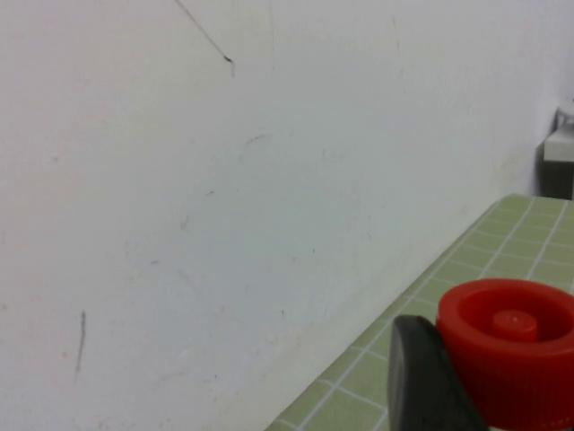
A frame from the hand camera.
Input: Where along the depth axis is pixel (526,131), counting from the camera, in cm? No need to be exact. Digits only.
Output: 74
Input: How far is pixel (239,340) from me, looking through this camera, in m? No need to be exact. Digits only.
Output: 0.33
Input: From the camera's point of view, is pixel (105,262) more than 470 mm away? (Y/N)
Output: N
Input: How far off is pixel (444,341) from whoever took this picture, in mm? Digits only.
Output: 100
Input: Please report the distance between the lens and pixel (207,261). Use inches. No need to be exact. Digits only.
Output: 12
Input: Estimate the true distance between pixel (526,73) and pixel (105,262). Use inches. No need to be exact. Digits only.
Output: 24
